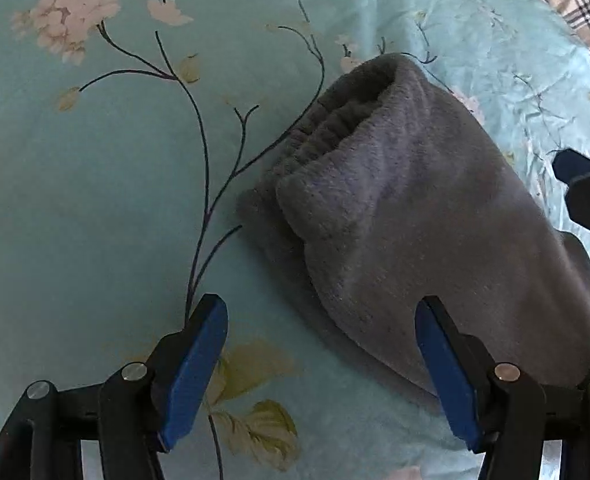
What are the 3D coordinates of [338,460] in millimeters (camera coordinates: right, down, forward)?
(18, 102, 141)

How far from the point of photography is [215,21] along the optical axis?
17.8 cm

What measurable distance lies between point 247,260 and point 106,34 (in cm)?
13.8

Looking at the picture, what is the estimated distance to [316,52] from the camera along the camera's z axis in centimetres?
20.6

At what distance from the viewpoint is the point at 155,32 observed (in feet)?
0.52

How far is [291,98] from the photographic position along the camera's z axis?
0.19 m

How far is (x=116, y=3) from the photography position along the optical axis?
150 mm

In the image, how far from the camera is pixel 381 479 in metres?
0.15

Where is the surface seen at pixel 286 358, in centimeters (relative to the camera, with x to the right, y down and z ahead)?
(-0.4, 5.0, 14.5)

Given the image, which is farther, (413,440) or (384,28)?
(384,28)

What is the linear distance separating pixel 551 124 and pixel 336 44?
322mm

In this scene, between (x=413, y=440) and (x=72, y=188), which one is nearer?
(x=72, y=188)

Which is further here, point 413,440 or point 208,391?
point 413,440

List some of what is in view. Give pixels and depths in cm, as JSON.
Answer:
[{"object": "turquoise flowered bedspread", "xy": [38, 143], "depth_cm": 12.1}]

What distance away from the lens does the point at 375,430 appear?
0.15 meters

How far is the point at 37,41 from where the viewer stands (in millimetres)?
127

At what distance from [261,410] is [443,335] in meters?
0.08

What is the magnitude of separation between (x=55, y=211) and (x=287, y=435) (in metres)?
0.13
